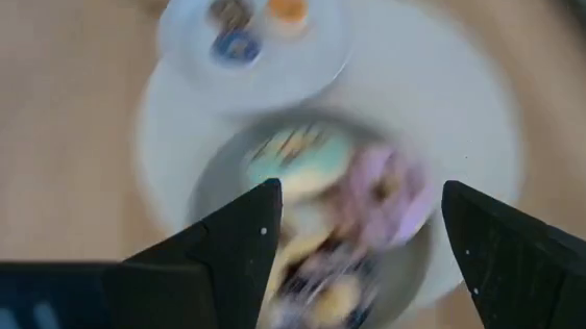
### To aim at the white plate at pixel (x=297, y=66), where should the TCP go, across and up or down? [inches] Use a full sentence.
The sideways and vertical offset from the gripper's axis to the white plate at pixel (x=297, y=66) is 1.9 in to the left and 0.4 in up.

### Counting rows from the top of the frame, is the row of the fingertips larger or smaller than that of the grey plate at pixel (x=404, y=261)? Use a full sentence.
The row number is smaller for the fingertips.

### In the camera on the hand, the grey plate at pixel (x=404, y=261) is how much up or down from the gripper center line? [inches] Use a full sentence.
From the hand camera's perspective, the grey plate at pixel (x=404, y=261) is offset from the gripper centerline by 4.7 in down.

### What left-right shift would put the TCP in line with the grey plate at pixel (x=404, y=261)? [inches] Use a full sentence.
Compared with the fingertips, the grey plate at pixel (x=404, y=261) sits off to the side by 1.7 in to the right.

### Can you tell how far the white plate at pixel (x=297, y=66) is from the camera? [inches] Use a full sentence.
The camera's distance to the white plate at pixel (x=297, y=66) comes out to 13.7 in.

